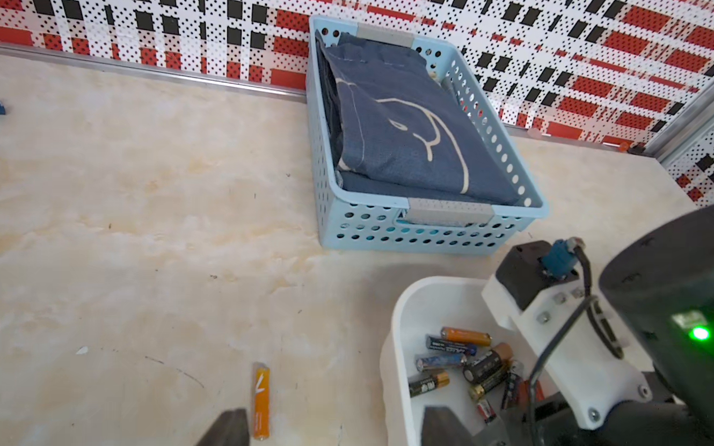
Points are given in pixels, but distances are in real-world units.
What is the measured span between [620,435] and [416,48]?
1.507 feet

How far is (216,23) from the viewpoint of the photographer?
0.462m

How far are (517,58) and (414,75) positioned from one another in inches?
8.49

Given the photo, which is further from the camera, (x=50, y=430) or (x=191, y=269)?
(x=191, y=269)

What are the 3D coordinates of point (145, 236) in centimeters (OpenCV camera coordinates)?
(-18.6, 1.1, 30.5)

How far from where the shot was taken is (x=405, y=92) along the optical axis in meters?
0.400

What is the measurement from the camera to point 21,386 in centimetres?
21.9

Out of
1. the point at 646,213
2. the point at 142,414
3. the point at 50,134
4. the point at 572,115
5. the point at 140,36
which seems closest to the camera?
the point at 142,414

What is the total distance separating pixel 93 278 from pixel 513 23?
1.919 feet

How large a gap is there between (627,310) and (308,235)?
26.5 centimetres

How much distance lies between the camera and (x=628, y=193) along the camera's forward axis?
1.887 ft

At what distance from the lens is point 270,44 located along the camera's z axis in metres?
0.495

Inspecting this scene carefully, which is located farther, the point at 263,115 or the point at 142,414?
the point at 263,115

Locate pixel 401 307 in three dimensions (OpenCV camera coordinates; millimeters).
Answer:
(31, 56, 263)

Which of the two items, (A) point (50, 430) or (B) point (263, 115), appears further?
(B) point (263, 115)

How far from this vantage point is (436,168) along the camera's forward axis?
0.324 meters

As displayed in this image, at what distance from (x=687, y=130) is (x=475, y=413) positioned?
682 millimetres

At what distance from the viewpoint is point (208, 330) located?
27.4 centimetres

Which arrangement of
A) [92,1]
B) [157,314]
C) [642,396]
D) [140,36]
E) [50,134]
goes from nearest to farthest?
[642,396] → [157,314] → [50,134] → [92,1] → [140,36]

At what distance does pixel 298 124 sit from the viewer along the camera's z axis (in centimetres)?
45.5

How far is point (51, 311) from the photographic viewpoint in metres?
0.249

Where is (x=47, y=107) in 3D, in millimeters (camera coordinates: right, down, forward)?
(-324, -113, 357)

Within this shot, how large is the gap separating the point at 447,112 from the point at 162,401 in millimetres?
357
